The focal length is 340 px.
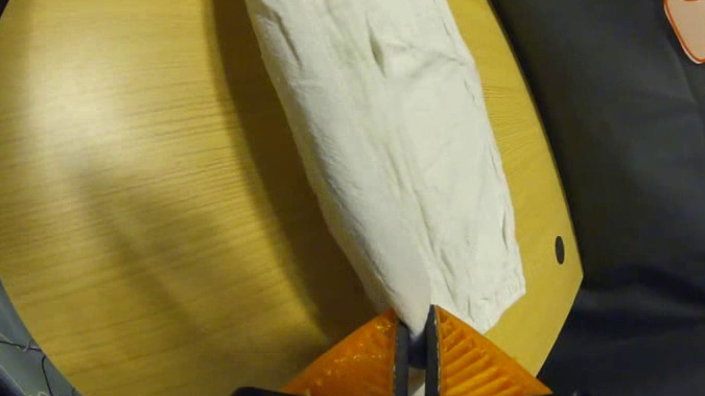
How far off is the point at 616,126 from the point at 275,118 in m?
0.613

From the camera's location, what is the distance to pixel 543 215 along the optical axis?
48.8 cm

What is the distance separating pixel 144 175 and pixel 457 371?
0.158 m

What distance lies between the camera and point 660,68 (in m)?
0.363

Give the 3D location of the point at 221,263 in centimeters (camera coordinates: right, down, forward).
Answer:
(-6.6, 3.8, 15.8)

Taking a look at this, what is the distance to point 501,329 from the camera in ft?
1.094

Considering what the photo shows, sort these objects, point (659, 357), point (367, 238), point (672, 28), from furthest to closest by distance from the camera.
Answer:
point (659, 357), point (672, 28), point (367, 238)

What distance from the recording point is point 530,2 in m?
0.501

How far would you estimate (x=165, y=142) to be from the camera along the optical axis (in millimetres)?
149

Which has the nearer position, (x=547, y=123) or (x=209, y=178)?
(x=209, y=178)

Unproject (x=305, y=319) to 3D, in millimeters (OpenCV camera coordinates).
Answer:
(-29, 77, 179)

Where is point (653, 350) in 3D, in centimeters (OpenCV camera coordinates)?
(68.3, 45.6, 48.6)

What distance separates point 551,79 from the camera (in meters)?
0.541

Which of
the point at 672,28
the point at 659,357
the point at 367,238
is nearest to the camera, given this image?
the point at 367,238

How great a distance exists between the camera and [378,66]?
25.6 cm

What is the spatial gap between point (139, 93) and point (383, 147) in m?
0.168

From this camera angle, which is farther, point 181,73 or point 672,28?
point 672,28

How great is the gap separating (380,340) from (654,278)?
2.442 ft

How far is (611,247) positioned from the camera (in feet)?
1.826

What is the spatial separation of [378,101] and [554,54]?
516mm

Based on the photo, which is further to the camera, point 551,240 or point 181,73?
point 551,240

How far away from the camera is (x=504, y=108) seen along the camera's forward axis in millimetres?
461

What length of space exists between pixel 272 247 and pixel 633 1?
2.296ft
